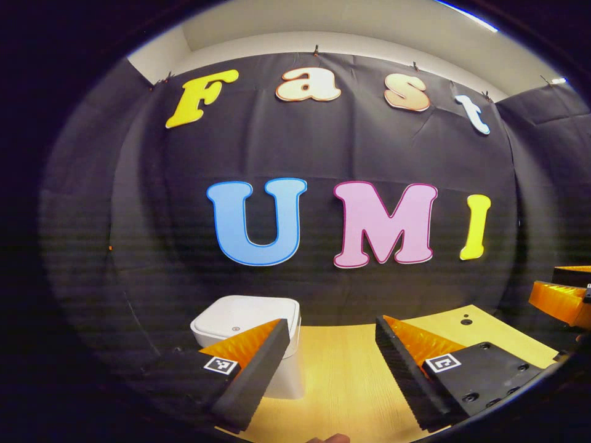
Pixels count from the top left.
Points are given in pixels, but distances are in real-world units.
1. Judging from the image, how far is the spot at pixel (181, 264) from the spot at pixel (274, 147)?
approximately 60.0 centimeters
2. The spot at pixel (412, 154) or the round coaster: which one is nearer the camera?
not in view
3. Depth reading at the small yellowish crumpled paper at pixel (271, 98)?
not in this picture
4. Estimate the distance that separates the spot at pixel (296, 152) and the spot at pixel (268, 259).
approximately 40.0 centimeters
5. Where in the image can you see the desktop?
(345, 369)
